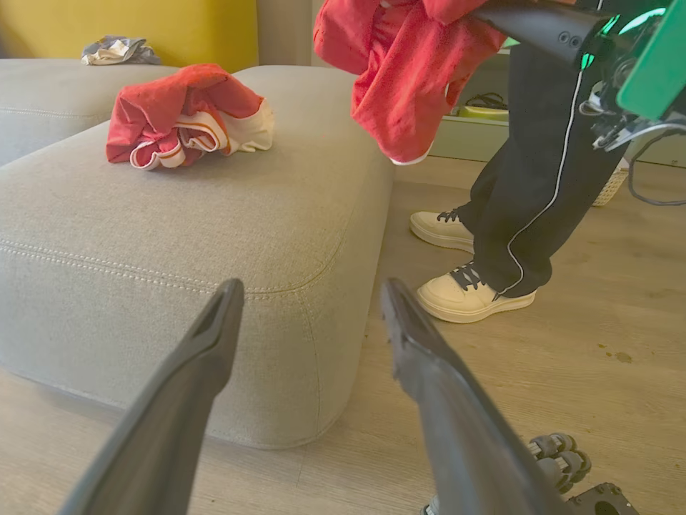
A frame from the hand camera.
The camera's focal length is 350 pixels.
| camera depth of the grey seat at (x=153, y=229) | 342 mm. |
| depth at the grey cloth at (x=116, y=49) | 942 mm. |
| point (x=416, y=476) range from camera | 516 mm. |
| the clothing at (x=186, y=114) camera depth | 373 mm. |
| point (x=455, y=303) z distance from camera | 758 mm. |
